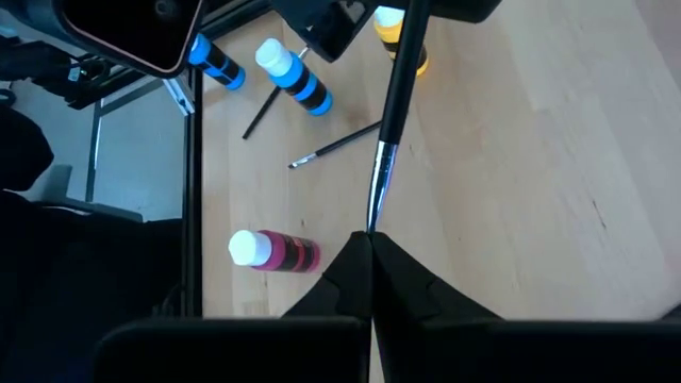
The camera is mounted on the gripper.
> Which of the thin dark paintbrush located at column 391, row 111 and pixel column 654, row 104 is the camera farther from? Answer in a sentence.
Pixel column 654, row 104 is the more distant one.
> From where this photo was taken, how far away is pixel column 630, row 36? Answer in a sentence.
It's 0.275 metres away.
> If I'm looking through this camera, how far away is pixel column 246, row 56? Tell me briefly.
About 0.463 metres.
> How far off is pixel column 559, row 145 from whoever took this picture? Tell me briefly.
About 0.278 metres from the camera.
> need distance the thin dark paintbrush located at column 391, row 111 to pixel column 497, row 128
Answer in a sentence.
I get 0.248 metres.
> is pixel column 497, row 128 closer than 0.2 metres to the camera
Nope.
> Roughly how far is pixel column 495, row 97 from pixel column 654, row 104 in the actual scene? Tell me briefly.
0.111 metres or so.
